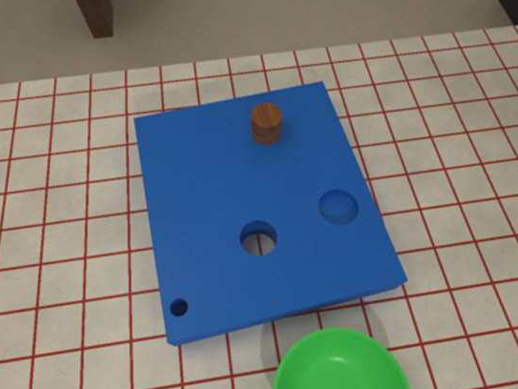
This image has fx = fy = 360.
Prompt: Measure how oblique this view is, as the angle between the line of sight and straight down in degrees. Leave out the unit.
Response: 28

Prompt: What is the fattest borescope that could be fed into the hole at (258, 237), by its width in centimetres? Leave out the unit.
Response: 3

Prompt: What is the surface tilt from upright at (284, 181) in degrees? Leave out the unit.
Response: 90

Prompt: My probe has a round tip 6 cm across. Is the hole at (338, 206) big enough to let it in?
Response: no

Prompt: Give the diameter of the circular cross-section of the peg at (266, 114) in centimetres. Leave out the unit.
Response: 3

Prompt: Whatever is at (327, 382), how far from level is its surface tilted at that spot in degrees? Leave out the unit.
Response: 0

